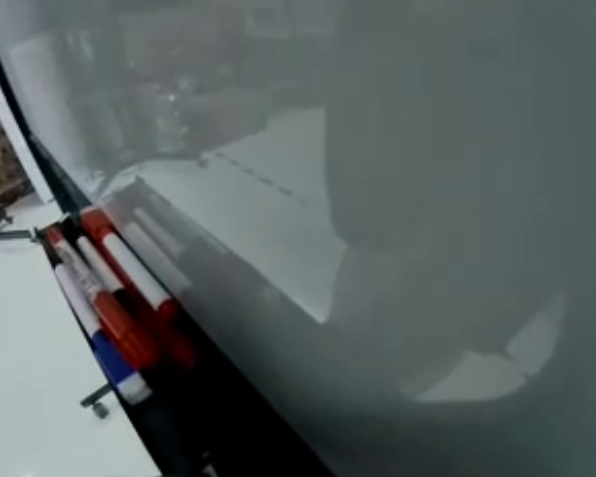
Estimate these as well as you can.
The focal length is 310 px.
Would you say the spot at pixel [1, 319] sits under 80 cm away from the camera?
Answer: no
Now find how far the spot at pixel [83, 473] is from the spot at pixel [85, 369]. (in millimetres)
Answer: distance from the spot at pixel [85, 369] to the spot at pixel [83, 473] is roughly 396 mm
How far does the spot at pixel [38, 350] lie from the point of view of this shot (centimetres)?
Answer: The spot at pixel [38, 350] sits 93.0 cm from the camera.
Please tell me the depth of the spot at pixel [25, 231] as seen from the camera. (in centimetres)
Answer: Measured from the camera, the spot at pixel [25, 231] is 147.9 cm away.
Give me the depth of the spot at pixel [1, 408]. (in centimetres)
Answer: Seen from the camera, the spot at pixel [1, 408] lies at a depth of 71.3 cm.
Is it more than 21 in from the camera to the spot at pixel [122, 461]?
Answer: yes
